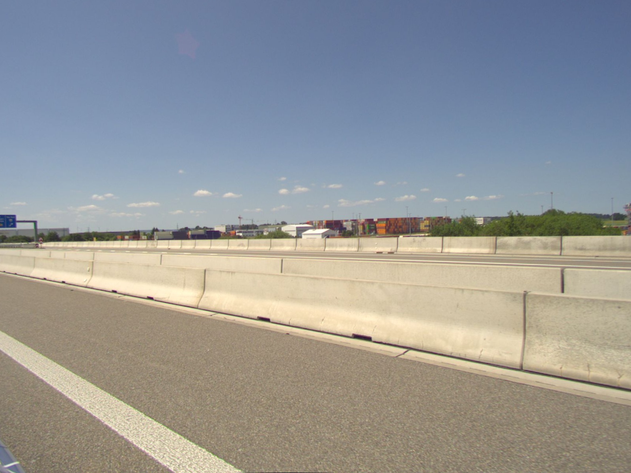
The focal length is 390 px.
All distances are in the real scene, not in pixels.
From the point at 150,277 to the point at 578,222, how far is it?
7336 centimetres

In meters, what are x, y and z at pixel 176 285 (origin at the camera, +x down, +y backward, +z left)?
(1.08, -8.79, 3.17)

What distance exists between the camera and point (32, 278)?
1514 centimetres

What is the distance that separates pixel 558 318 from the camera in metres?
4.29

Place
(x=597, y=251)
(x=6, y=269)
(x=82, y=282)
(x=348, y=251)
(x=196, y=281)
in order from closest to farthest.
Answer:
(x=196, y=281) → (x=82, y=282) → (x=6, y=269) → (x=597, y=251) → (x=348, y=251)

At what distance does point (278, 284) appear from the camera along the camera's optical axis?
22.3 feet

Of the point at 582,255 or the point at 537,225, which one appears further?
the point at 537,225

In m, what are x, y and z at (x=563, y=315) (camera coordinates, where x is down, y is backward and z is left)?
(0.80, -4.28, -2.57)

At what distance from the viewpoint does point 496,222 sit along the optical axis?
255ft

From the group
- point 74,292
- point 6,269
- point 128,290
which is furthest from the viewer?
point 6,269

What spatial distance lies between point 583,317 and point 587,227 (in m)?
74.1

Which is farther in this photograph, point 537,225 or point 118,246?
point 537,225

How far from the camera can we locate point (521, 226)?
242ft

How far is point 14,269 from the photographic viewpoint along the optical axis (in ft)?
56.8

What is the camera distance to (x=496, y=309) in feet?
15.3

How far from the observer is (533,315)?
14.4 feet

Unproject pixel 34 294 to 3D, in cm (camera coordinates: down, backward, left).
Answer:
(160, -1069, 797)

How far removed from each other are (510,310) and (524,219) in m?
80.8

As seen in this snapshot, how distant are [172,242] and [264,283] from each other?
49.3 meters

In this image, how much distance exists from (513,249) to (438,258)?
4.59 metres

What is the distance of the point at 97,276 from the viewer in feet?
38.1

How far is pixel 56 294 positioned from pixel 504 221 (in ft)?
247

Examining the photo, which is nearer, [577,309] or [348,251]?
[577,309]
